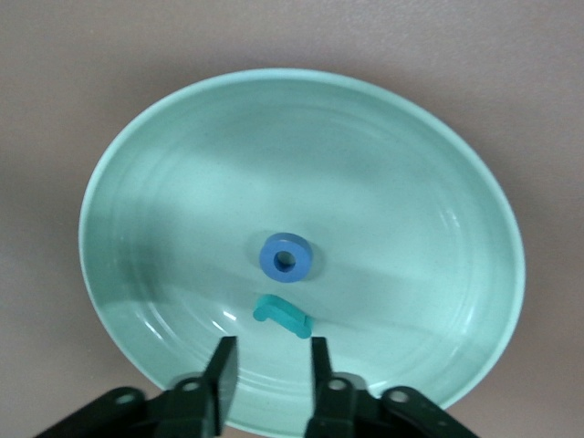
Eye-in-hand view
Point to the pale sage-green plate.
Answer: (438, 182)
